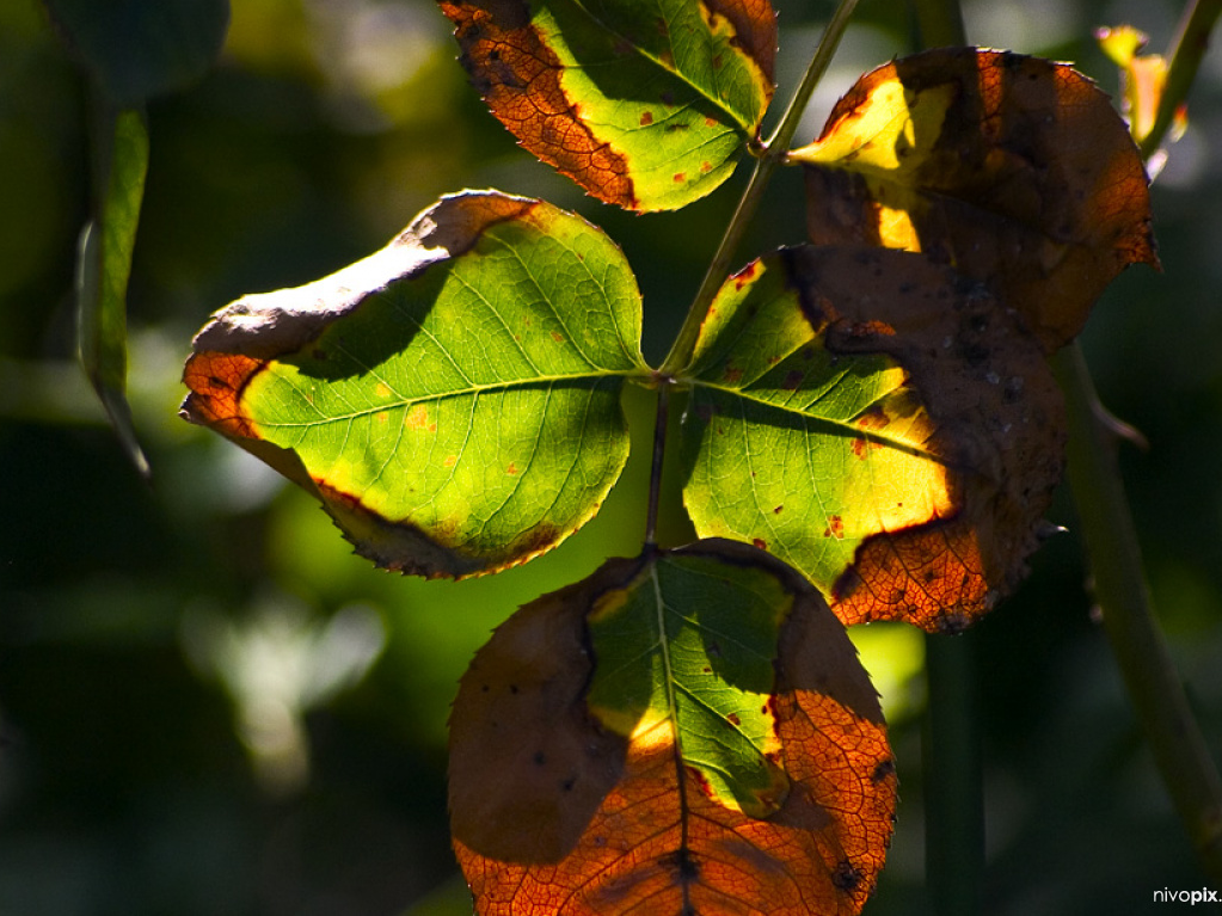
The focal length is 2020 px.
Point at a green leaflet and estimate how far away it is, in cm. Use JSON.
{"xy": [440, 386], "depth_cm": 17.3}
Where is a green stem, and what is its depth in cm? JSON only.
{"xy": [778, 143], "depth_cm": 18.4}
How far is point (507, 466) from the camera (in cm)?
17.6
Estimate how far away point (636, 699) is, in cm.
16.8
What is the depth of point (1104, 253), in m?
0.172
